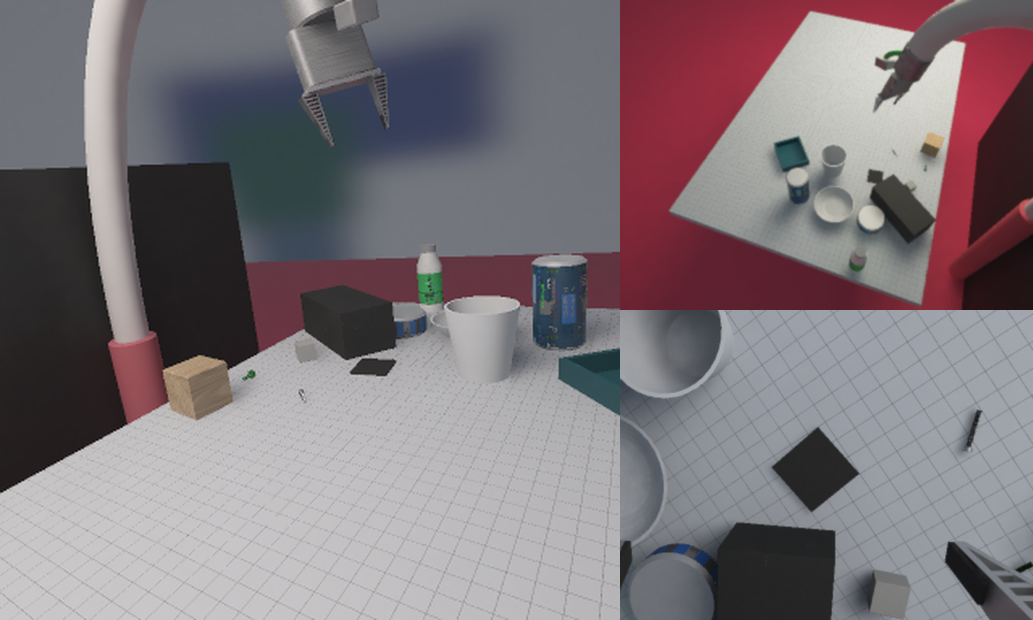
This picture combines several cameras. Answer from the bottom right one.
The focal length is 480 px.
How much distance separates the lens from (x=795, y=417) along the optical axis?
1.344 feet

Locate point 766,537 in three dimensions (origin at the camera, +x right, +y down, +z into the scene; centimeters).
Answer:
(-5.0, 5.9, 38.7)

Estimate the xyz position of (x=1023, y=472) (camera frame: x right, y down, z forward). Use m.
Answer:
(0.149, 0.006, 0.415)

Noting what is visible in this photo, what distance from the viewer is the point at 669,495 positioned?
0.421 metres

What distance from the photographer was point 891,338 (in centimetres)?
39.9

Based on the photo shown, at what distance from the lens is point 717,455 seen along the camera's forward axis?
41.5 cm

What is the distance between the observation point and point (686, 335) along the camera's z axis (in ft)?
1.297

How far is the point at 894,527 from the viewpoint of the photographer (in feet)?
1.389

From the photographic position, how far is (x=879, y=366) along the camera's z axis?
1.322ft

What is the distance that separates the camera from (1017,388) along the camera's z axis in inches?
15.95

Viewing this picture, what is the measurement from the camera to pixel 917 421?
0.409m
